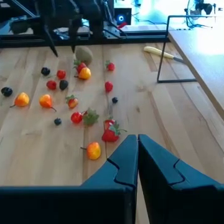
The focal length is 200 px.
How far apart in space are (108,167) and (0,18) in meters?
0.83

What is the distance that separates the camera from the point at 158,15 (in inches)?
103.04

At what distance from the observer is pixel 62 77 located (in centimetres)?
57.9

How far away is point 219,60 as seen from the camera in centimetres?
36.1

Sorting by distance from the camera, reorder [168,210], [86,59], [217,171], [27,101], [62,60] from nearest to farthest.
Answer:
1. [168,210]
2. [217,171]
3. [27,101]
4. [86,59]
5. [62,60]

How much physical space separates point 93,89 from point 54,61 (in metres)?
0.21

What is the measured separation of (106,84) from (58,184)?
280mm

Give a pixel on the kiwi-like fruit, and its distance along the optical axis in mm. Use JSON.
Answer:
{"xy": [84, 53], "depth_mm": 613}

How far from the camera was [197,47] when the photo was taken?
40.1 cm

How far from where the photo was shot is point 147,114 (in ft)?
1.53

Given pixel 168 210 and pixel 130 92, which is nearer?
pixel 168 210

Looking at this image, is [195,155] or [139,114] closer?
[195,155]

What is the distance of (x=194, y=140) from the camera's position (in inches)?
16.09

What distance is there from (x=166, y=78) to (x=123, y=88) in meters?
0.13

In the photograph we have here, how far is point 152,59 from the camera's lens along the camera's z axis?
0.66m

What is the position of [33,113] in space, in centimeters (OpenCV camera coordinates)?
(-18.2, 0.4, 47.6)

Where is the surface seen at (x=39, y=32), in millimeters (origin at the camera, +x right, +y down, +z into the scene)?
(-149, -166, 423)

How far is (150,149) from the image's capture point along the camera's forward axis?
8.6cm
